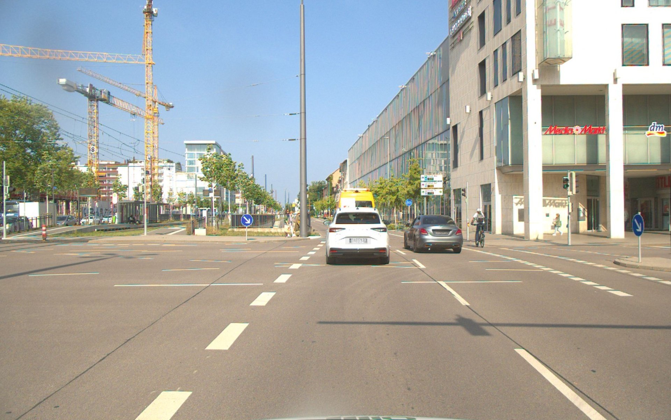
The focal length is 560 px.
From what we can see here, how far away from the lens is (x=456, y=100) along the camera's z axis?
50.1 metres

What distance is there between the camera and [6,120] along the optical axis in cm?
7430

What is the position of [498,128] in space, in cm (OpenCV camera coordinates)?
(1128, -529, 4041)

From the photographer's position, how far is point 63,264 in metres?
16.0

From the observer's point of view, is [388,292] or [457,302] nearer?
[457,302]

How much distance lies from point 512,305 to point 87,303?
688 centimetres

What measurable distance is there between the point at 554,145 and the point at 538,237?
685 centimetres

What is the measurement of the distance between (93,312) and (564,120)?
36478 millimetres

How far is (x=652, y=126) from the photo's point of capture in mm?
35459

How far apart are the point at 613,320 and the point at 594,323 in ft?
1.65

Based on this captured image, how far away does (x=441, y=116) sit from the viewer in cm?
5645

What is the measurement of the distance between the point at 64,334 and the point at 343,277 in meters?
6.87

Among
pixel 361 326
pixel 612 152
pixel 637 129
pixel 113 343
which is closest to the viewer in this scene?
pixel 113 343

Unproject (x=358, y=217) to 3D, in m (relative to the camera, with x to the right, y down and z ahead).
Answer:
(0.46, 0.29, 15.38)

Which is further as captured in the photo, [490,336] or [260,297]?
[260,297]

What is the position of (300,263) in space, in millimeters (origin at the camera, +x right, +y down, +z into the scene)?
(-1182, 1567, 16242)

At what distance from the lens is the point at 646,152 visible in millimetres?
38679

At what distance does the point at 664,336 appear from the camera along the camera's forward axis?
7.01 metres

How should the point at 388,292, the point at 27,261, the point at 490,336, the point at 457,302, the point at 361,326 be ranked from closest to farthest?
the point at 490,336 < the point at 361,326 < the point at 457,302 < the point at 388,292 < the point at 27,261

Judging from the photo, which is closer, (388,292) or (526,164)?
(388,292)

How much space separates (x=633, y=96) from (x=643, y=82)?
348 cm

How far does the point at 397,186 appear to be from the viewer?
61538 mm

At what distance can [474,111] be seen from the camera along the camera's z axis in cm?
4513
